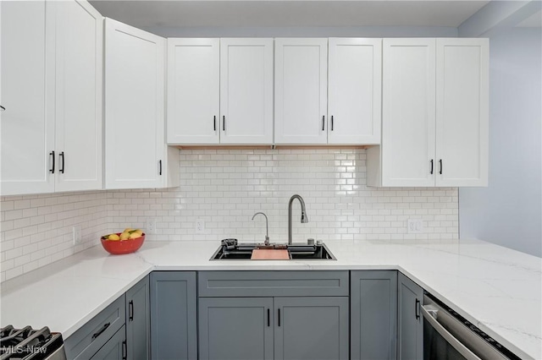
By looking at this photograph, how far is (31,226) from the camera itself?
171cm

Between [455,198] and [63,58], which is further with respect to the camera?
[455,198]

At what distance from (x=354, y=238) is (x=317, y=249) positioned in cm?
37

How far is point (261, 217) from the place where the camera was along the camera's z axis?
2516 mm

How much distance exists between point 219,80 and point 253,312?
153cm

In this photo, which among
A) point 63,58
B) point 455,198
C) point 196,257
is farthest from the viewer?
point 455,198

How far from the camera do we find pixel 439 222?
2514 mm

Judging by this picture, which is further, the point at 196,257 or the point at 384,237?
the point at 384,237

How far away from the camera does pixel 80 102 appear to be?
1.63 metres

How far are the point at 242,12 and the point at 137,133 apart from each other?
1165mm

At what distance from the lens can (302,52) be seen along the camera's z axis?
2.17 metres

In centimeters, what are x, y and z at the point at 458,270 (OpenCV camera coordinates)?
(101, 49, 169)

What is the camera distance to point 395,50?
217 cm

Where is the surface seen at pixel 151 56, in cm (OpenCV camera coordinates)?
(-80, -83, 209)

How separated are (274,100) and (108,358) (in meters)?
1.73

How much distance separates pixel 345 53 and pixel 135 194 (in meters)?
1.92

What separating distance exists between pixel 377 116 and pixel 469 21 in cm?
110

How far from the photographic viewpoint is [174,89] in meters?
2.17

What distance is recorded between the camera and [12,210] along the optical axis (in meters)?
1.59

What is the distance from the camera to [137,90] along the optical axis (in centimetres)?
203

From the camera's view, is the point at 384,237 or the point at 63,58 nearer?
the point at 63,58

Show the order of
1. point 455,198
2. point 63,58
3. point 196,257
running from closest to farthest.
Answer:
point 63,58 < point 196,257 < point 455,198

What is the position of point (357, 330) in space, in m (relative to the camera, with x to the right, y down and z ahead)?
(0.52, 0.89, 1.86)
